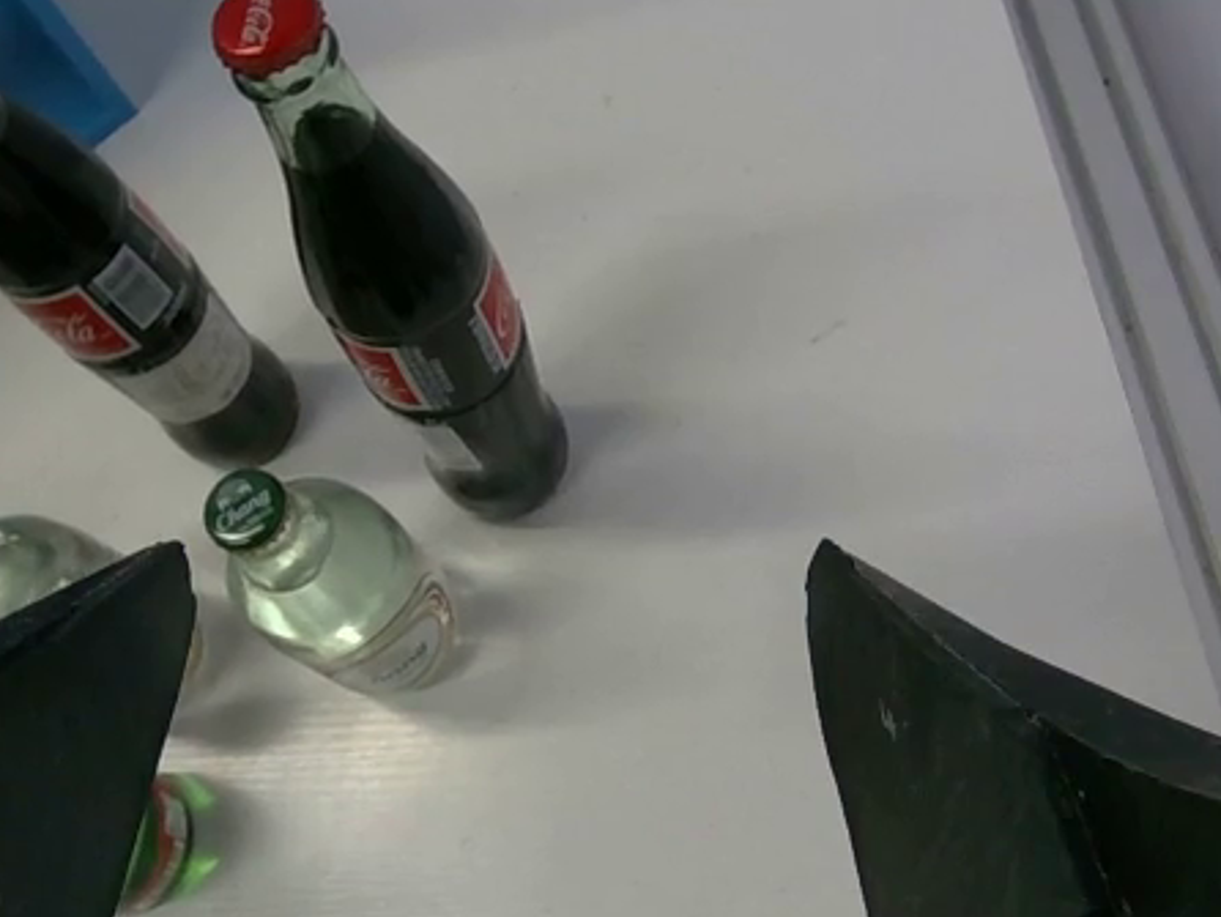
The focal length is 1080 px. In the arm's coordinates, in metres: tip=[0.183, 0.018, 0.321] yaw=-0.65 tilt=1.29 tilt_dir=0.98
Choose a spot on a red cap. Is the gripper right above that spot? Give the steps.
Red cap: at (269, 23)
Spot straight below the gripper: (678, 789)
Gap right in the picture ≈ -0.066 m
Gap up in the picture ≈ 0.147 m
Picture right, in the arm's axes = (cos(yaw), sin(yaw)) = (cos(-0.65), sin(-0.65)) = (0.796, -0.605)
Picture up, in the arm's axes = (-sin(yaw), cos(yaw)) = (0.605, 0.796)
Move = gap right × picture right + gap up × picture up = -0.066 × (0.796, -0.605) + 0.147 × (0.605, 0.796) = (0.036, 0.157) m
Target = tip + move = (0.183, 0.018) + (0.036, 0.157) = (0.219, 0.175) m
Distance to move = √(0.036² + 0.157²) = 0.161 m
Lined up (within 0.02 m)? 0.161 ≥ 0.02, so no
